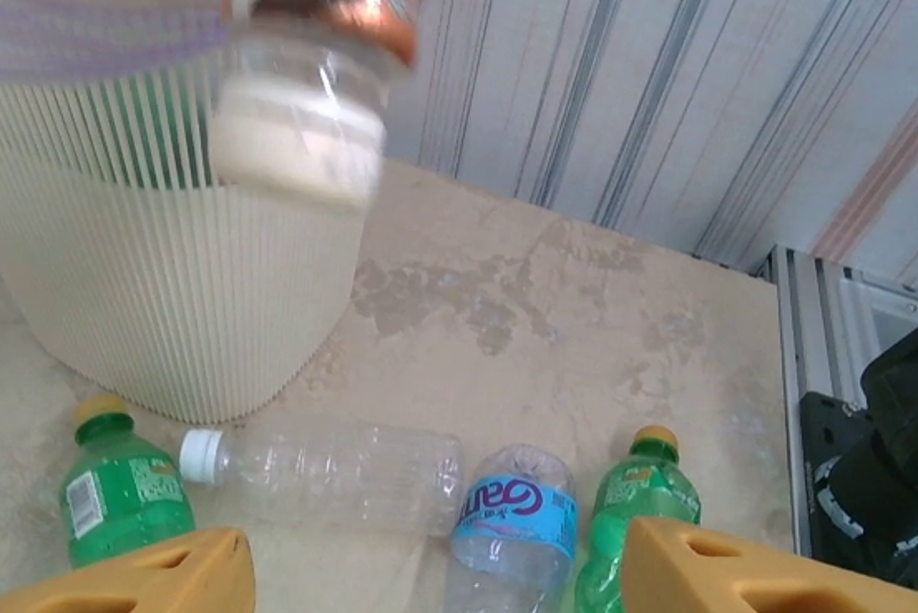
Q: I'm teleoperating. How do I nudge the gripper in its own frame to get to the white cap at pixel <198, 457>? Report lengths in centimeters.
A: left by 13.3, down by 16.5 and forward by 22.6
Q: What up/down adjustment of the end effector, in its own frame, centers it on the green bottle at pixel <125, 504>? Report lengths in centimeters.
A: down by 15.7
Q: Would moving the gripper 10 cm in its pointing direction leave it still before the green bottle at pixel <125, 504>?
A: yes
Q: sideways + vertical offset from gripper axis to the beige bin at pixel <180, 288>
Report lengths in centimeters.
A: left by 13.1 and down by 6.4
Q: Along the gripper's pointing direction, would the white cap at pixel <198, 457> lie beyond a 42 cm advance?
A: no
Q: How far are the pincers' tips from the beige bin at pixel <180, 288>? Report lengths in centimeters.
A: 27.9
